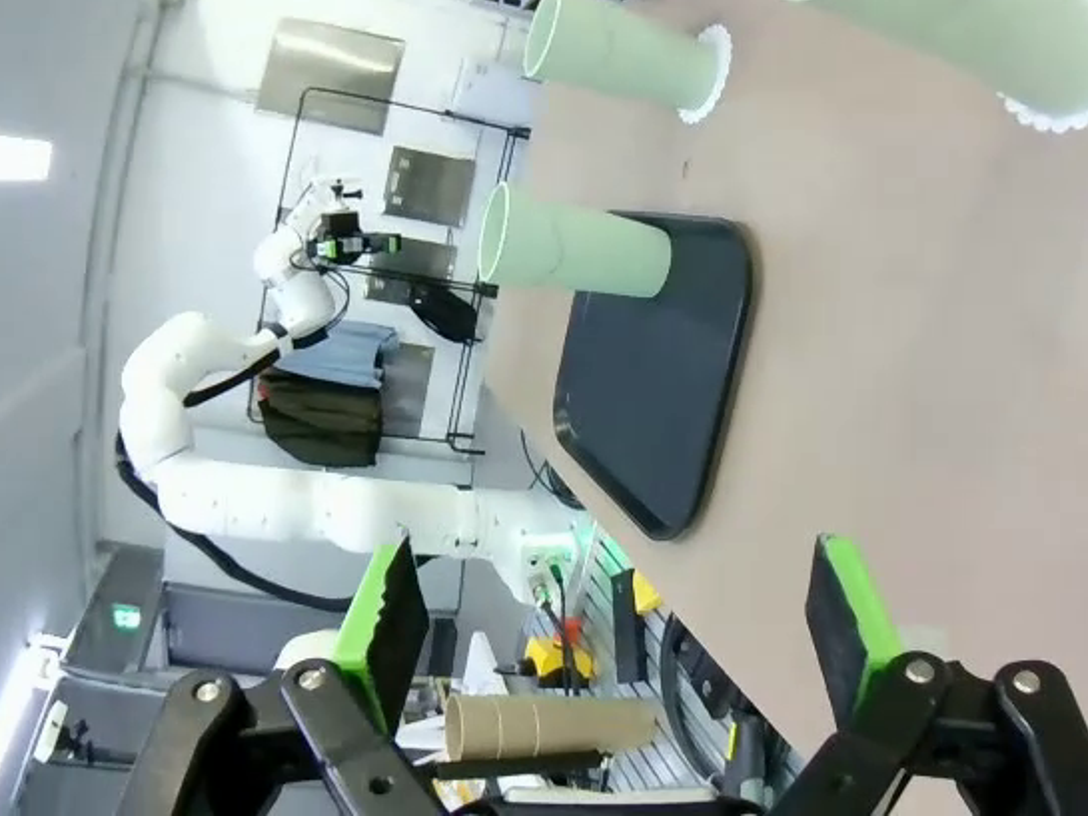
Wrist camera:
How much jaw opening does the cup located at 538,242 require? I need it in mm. 68 millimetres.
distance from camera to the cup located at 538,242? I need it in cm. 57.9 centimetres.
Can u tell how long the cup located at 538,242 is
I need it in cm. 17.2 centimetres.
